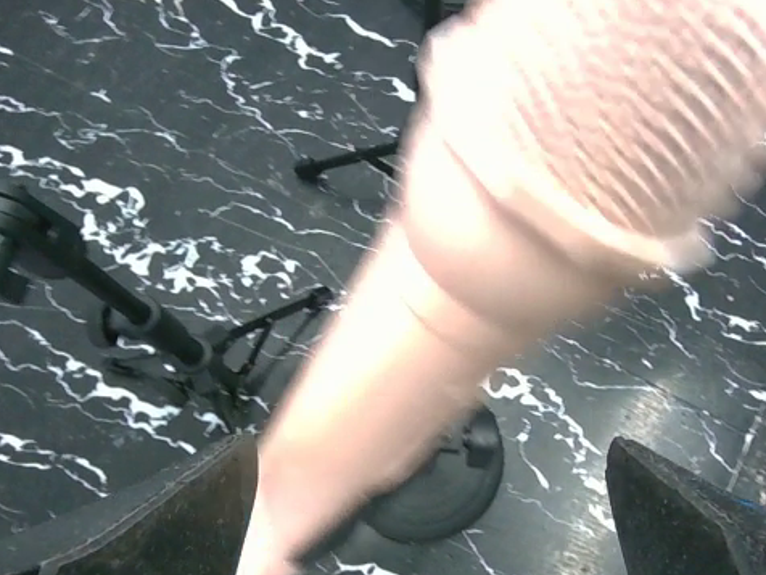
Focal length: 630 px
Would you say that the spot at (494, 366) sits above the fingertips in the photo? yes
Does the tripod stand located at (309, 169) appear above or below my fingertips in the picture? above
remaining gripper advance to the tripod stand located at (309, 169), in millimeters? 345mm
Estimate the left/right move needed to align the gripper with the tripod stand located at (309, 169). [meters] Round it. 0.10m to the left
